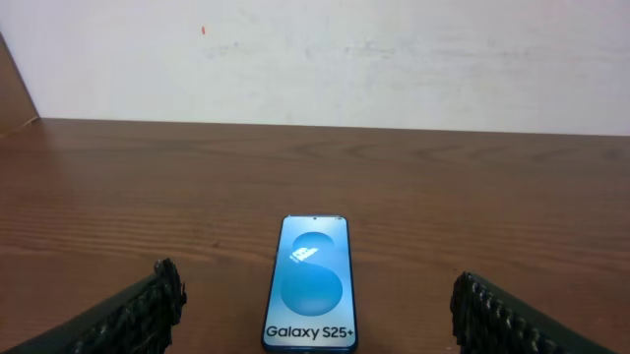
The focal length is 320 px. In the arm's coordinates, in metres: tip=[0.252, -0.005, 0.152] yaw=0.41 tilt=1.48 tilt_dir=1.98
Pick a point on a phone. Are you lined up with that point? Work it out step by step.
Phone: pixel (309, 325)
Where the gripper would land, going straight down: below the image
Gap right in the image ≈ -0.002 m
Gap up in the image ≈ 0.091 m
Image right, in the arm's axes = (cos(yaw), sin(yaw)) = (cos(0.41), sin(0.41)) = (0.917, 0.399)
Image up, in the arm's axes = (-sin(yaw), cos(yaw)) = (-0.399, 0.917)
Move = gap right * image right + gap up * image up = -0.002 * (0.917, 0.399) + 0.091 * (-0.399, 0.917) = (-0.038, 0.083) m
New position = tip + move = (0.252, -0.005) + (-0.038, 0.083) = (0.214, 0.078) m
Distance to move = sqrt((-0.038)^2 + 0.083^2) = 0.091 m
Lined up (within 0.02 m)? 0.091 >= 0.02, so no
